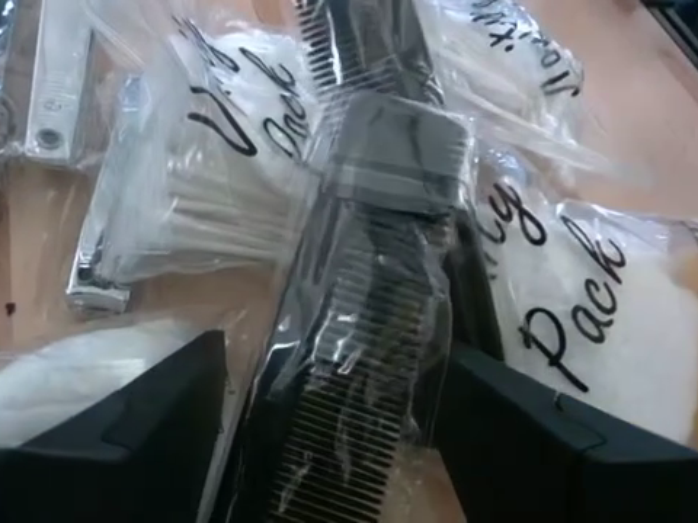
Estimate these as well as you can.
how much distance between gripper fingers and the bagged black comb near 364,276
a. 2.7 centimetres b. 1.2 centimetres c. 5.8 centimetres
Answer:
a
